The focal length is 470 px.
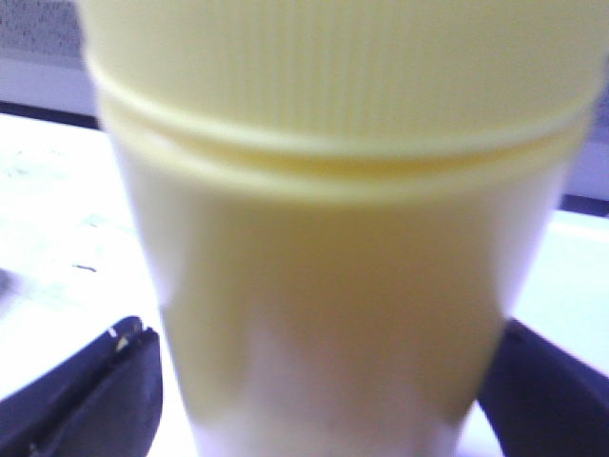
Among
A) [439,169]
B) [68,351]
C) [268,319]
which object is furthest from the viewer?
[68,351]

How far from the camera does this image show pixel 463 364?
0.369 ft

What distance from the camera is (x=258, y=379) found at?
4.07 inches

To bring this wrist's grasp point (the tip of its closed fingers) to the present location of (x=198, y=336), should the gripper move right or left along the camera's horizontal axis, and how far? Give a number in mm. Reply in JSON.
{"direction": "left", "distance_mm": 28}

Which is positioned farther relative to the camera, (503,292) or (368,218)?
(503,292)

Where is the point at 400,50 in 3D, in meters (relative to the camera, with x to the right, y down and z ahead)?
(0.022, -0.038, 0.106)

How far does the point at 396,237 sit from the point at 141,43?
4.34 inches

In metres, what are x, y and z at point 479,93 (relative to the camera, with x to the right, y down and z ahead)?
(0.045, -0.031, 0.120)

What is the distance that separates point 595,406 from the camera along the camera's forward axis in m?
0.07

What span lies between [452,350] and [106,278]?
18.6cm

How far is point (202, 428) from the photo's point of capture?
132 mm

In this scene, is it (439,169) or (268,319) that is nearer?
(268,319)

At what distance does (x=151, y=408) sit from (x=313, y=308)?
0.05 m

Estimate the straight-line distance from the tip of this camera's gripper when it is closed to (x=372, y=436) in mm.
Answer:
24

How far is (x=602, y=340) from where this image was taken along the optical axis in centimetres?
21.2

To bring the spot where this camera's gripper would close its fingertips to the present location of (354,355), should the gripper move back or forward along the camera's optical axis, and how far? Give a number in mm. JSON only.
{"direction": "back", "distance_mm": 19}

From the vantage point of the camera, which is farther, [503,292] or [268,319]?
[503,292]

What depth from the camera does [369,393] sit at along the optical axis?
10.2cm

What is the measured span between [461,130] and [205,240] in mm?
70

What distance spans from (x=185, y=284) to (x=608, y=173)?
10.57 inches

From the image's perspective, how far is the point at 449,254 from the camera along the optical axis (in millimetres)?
105

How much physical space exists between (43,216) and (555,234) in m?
0.30

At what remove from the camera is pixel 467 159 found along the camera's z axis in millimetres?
124

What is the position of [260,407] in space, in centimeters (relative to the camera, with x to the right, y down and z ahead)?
(-0.9, 4.3, 10.7)

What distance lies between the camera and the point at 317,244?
0.309ft

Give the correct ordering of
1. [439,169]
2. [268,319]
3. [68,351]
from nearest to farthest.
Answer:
[268,319], [439,169], [68,351]

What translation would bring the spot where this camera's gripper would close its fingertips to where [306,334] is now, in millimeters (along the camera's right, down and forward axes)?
(-2, -8, -21)
